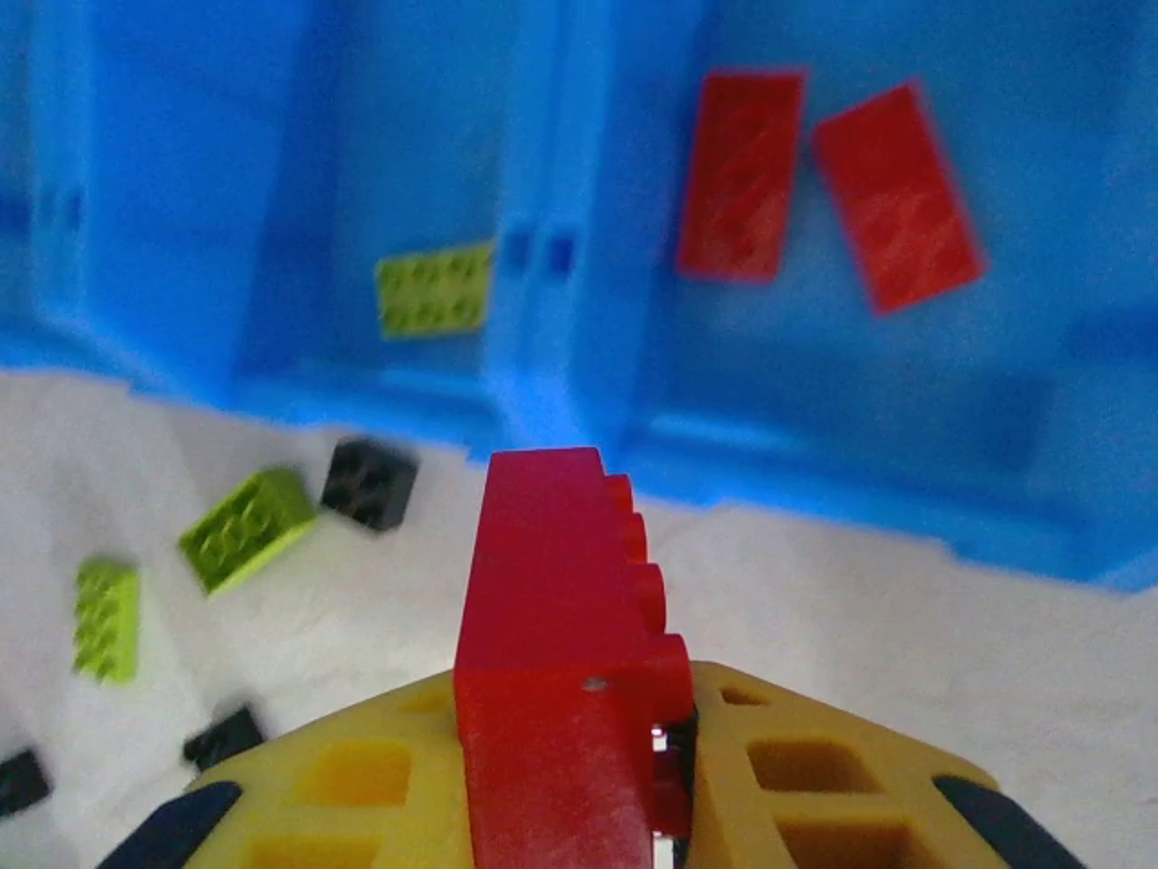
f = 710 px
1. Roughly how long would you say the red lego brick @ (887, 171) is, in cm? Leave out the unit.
6.4
